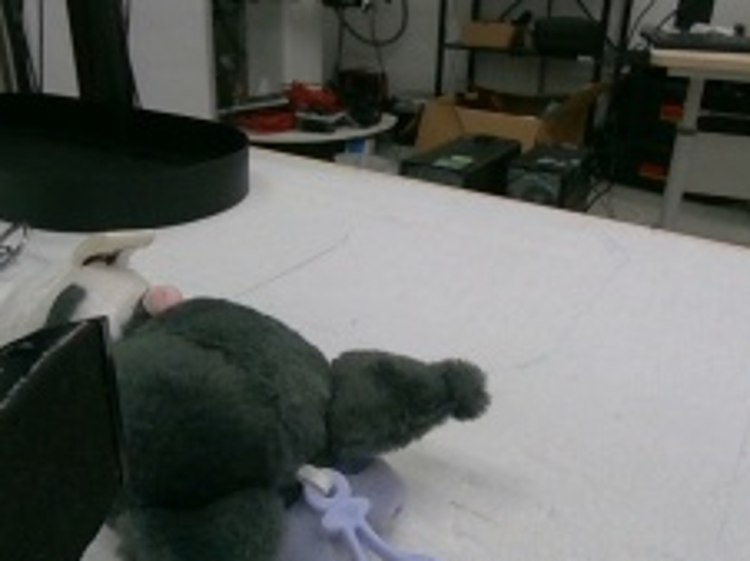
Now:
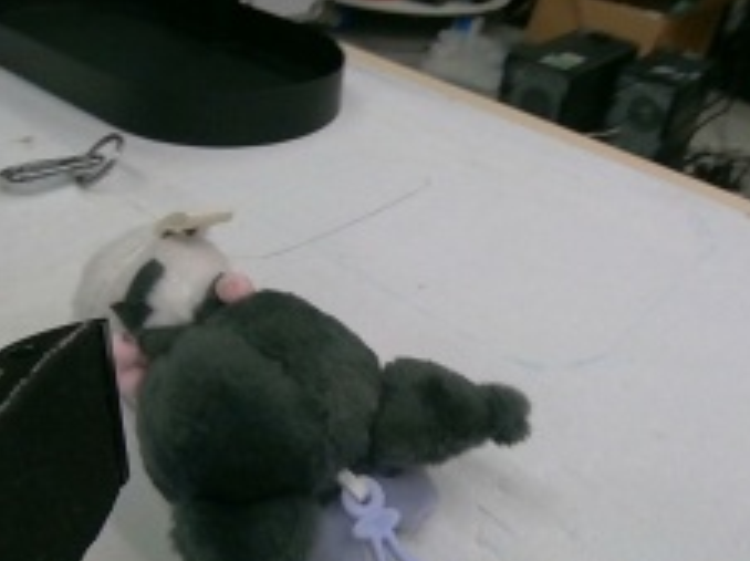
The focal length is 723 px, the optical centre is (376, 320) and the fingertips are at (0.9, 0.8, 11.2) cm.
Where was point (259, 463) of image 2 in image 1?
[211, 456]
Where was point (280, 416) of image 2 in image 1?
[227, 400]
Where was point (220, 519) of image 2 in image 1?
[174, 520]
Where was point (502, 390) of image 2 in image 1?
[455, 363]
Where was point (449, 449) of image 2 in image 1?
[411, 428]
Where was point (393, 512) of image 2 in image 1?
[362, 501]
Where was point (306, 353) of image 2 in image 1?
[248, 342]
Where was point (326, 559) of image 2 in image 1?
[297, 560]
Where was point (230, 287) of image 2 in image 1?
[158, 297]
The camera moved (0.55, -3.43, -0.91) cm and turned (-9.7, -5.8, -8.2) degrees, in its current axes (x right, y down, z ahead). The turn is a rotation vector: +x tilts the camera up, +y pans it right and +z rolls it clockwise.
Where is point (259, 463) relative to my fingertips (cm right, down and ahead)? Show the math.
Same point in image 1: (211, 456)
Lens distortion: small
Corrected for the turn = (211, 456) rotated by (9.7, 5.8, 8.2) degrees = (280, 312)
Parallax in y = 312 - 463 = -151 px
Pixels from centre = 312 - 320 = -8 px
Depth = (focal length × move down - pixels from centre × move ahead) / parallax = (723 × (-3.43) - (-8) × (-0.91)) / (-151) = (-2479.89 - 7.28) / (-151) = -2487.17 / (-151) = 16.5 cm
Right of the camera = (x - centre x) × depth / focal length = (259 - 376) × 16.5 / 723 = -2.7 cm
Down from the camera = (y - centre y) × depth / focal length = (463 - 320) × 16.5 / 723 = 3.3 cm
From the fingertips = (right, down, depth) - fingertips = (-2.7, 3.3, 16.5) - (0.9, 0.8, 11.2) = (-3.6, 2.5, 5.3) cm
Would the fingertips close on that exact spot? no
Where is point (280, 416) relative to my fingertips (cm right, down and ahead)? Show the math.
Same point in image 1: (227, 400)
Lens distortion: small
Corrected for the turn = (227, 400) rotated by (9.7, 5.8, 8.2) degrees = (301, 261)
Parallax in y = 261 - 416 = -155 px
Pixels from centre = 261 - 320 = -59 px
Depth = (focal length × move down - pixels from centre × move ahead) / parallax = (723 × (-3.43) - (-59) × (-0.91)) / (-155) = (-2479.89 - 53.69) / (-155) = -2533.58 / (-155) = 16.3 cm
Right of the camera = (x - centre x) × depth / focal length = (280 - 376) × 16.3 / 723 = -2.2 cm
Down from the camera = (y - centre y) × depth / focal length = (416 - 320) × 16.3 / 723 = 2.2 cm
From the fingertips = (right, down, depth) - fingertips = (-2.2, 2.2, 16.3) - (0.9, 0.8, 11.2) = (-3.1, 1.4, 5.1) cm
Would the fingertips close on that exact spot? no
